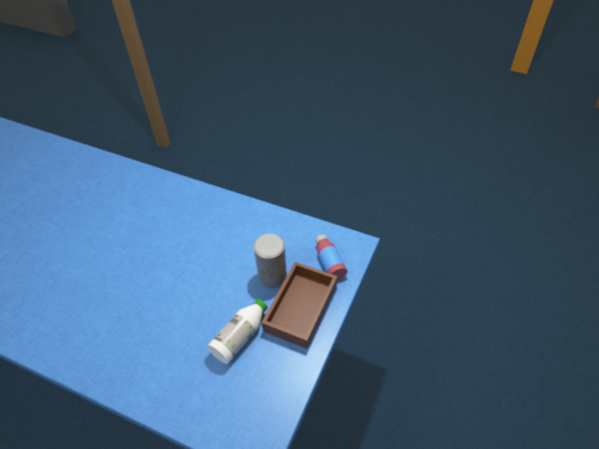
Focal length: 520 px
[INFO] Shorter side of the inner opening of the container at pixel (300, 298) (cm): 8.7
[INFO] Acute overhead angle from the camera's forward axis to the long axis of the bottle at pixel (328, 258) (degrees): 18
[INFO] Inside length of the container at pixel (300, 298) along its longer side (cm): 15.3
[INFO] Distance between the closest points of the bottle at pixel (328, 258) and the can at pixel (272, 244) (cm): 8.2
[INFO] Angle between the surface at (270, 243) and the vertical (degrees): 90
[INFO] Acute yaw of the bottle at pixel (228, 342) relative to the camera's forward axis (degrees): 38
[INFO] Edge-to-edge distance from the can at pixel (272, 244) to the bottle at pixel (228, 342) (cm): 5.1
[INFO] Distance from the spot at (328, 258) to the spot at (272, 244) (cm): 14.6
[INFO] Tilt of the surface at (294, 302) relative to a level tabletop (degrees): 0
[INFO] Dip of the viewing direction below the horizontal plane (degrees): 50
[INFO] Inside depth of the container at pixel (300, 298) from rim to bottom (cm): 3.1
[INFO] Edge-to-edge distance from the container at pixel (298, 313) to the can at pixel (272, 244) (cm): 0.8
